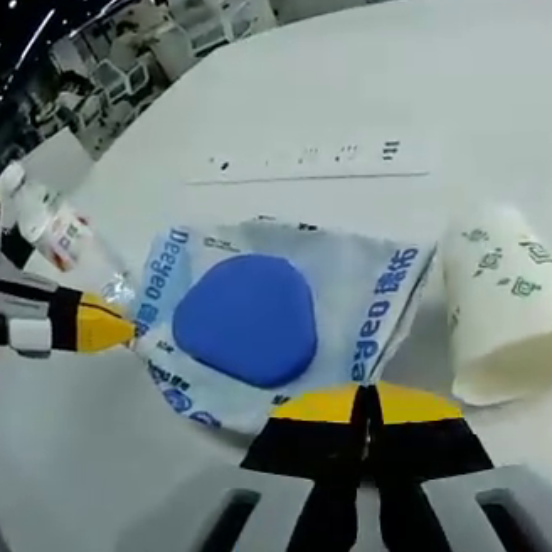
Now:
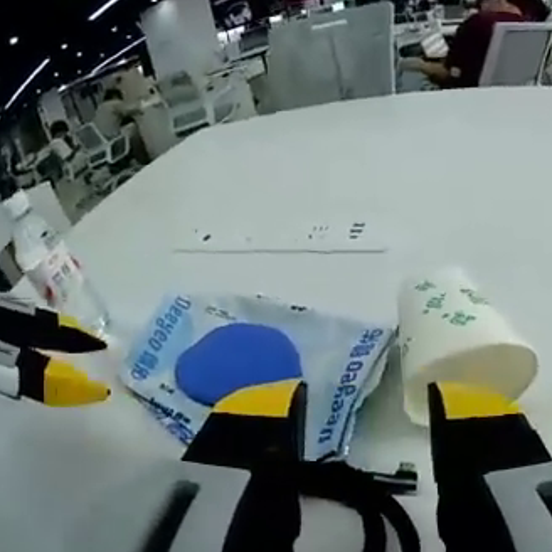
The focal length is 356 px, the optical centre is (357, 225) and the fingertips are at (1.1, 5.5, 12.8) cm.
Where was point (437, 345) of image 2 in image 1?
[494, 324]
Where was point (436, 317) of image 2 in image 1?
[492, 282]
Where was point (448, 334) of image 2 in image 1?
[508, 308]
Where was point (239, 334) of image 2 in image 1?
[243, 270]
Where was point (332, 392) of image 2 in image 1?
[351, 351]
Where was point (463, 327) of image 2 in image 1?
[526, 299]
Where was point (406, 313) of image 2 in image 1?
[453, 274]
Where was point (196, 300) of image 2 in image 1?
[193, 231]
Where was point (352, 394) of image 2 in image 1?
[374, 354]
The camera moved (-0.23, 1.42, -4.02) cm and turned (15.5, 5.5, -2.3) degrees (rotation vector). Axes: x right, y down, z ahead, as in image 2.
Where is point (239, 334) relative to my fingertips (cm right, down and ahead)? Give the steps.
Match in image 1: (243, 270)
Lens distortion: too large to triangulate
Depth by eye ≈ 26.9 cm
Right of the camera ≈ -9.6 cm
Down from the camera ≈ 8.9 cm
From the fingertips = (right, down, depth) - fingertips = (-9.6, 8.9, 26.9) - (1.1, 5.5, 12.8) = (-10.7, 3.4, 14.1) cm
Between the fingers? no
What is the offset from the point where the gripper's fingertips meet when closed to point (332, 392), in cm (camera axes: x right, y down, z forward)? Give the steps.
Match in image 1: (351, 351)
Lens distortion: too large to triangulate
Depth by eye ≈ 21.4 cm
Right of the camera ≈ -1.7 cm
Down from the camera ≈ 11.0 cm
From the fingertips = (right, down, depth) - fingertips = (-1.7, 11.0, 21.4) - (1.1, 5.5, 12.8) = (-2.8, 5.5, 8.6) cm
Between the fingers? no
